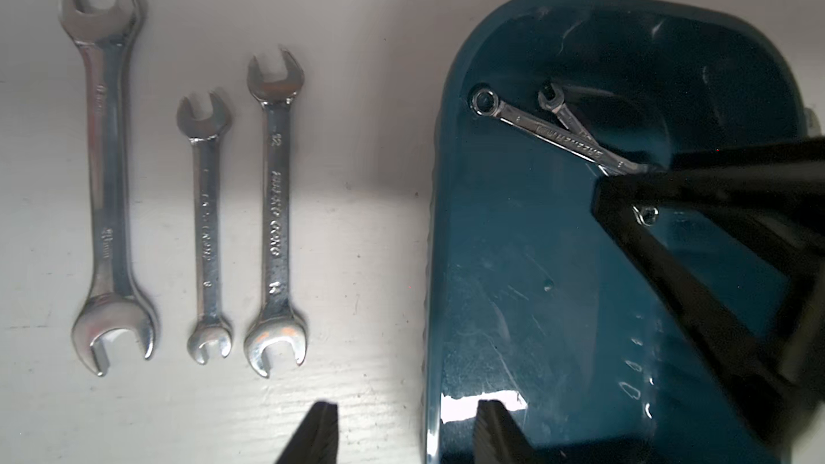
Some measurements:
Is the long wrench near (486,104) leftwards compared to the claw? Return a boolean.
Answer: false
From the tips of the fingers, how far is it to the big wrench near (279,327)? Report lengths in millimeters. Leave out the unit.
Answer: 113
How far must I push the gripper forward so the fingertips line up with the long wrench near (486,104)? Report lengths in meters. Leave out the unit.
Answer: 0.14
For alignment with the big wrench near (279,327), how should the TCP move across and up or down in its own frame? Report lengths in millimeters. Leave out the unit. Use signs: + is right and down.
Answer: [-64, 50]
